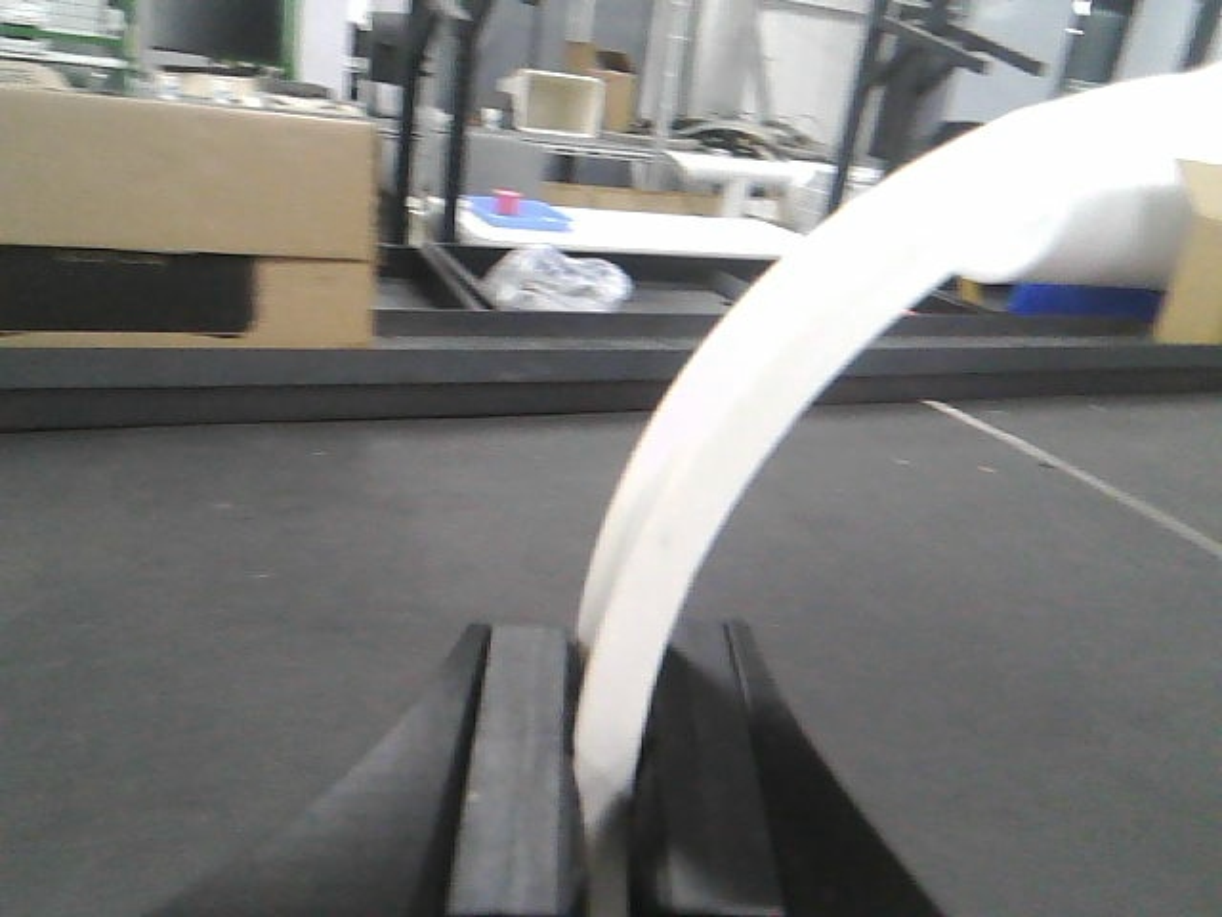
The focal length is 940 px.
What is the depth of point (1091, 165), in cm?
11.0
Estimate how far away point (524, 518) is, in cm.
82.3
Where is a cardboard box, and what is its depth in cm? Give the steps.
Pixel: (128, 195)
Edges: (187, 344), (189, 103)
Apparent span = √((189 − 187)² + (344 − 103)²) = 241 px
Physical span ≈ 23.0 cm
Depth = focal length × physical span ÷ apparent span = 940 × 23.0 ÷ 241 = 89.7 cm
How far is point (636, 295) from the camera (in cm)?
183.0
